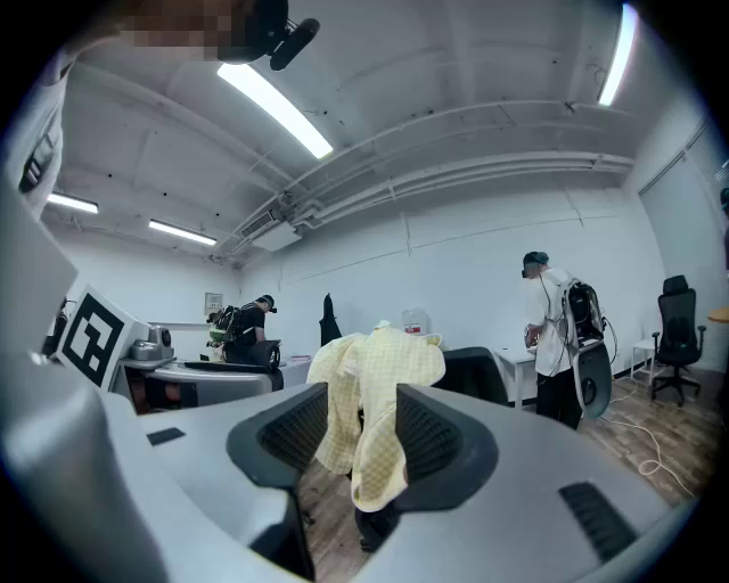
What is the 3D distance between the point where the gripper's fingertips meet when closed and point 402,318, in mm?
1801

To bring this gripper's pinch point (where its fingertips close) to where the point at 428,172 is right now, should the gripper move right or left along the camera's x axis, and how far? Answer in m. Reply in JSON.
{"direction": "right", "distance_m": 0.668}

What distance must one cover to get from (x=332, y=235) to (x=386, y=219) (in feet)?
3.070

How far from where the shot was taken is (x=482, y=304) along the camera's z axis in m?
1.643

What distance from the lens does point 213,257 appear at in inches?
114.98

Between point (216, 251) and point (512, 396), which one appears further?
point (216, 251)

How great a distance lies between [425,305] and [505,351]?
3.212ft

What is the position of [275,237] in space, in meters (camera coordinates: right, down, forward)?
(-1.483, -0.965, 2.545)

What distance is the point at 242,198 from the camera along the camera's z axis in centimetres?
220.0

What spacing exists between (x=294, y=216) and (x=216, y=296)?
275.2 cm

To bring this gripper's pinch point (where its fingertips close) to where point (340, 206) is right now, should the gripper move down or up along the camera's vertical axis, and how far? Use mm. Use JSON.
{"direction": "up", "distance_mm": 1169}

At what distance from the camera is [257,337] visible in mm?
1534

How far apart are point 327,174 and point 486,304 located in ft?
8.731

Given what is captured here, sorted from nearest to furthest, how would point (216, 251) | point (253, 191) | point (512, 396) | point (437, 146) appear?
point (512, 396)
point (437, 146)
point (253, 191)
point (216, 251)

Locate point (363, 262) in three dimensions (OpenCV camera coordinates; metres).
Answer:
(-0.019, -0.467, 2.353)

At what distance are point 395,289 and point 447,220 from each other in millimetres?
1093

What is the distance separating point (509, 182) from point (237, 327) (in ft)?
11.707

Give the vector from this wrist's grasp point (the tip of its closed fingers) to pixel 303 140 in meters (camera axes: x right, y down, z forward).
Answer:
(-0.524, -1.393, 1.019)

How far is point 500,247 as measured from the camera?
160.3 cm

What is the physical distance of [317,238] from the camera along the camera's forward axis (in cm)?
281.0

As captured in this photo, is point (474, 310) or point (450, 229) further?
point (450, 229)

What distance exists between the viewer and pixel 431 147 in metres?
1.821

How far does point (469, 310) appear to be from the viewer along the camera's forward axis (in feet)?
5.572

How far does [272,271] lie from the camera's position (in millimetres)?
3257

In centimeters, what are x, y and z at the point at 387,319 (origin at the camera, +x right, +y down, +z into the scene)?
(28.0, 29.2, 209.8)

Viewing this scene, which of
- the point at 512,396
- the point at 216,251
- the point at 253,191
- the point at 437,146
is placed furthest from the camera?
the point at 216,251
